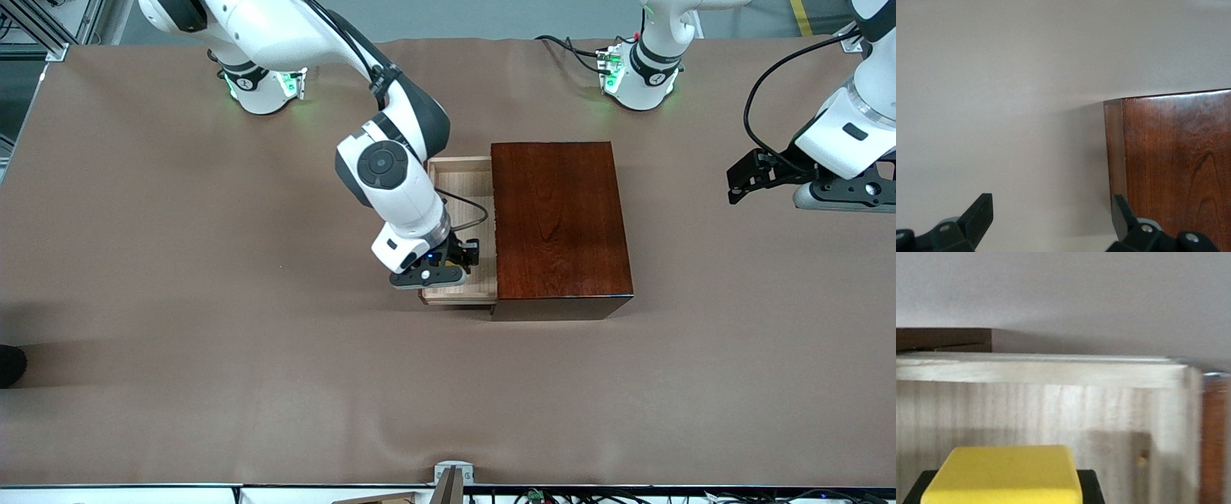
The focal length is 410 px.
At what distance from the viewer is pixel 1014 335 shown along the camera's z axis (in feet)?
1.141

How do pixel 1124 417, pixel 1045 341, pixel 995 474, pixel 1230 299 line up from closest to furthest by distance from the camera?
pixel 995 474 < pixel 1124 417 < pixel 1230 299 < pixel 1045 341

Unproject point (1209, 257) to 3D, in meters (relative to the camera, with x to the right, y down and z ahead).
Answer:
(0.111, -0.092, 0.313)

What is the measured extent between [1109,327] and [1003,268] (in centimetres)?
10.3

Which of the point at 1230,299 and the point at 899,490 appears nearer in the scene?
the point at 899,490

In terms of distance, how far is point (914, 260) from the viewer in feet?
1.169

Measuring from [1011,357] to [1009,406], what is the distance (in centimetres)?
2.8

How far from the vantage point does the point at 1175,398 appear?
0.557ft

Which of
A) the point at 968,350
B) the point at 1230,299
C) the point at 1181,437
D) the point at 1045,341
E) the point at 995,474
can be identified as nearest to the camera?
the point at 995,474

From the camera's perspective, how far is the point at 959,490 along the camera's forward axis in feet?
0.418

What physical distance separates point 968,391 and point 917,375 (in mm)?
45

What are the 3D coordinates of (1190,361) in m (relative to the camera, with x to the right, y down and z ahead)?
(0.098, -0.013, 0.325)

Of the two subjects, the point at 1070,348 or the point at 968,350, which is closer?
the point at 968,350

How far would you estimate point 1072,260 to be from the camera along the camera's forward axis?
33.1 centimetres

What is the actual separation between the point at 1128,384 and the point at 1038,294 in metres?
0.194

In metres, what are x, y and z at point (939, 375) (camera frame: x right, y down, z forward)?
(-0.055, -0.001, 0.180)

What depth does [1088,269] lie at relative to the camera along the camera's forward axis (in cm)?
33.0

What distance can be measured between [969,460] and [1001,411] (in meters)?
0.077

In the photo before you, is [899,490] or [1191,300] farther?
[1191,300]

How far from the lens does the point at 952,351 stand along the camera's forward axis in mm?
263

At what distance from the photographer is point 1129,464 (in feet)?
0.695

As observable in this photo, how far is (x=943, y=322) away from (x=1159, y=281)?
0.188 meters

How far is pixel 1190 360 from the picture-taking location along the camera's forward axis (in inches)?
12.79
